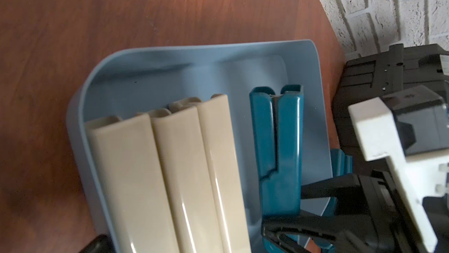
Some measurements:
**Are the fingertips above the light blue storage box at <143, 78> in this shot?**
no

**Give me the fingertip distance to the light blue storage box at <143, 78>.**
100 millimeters

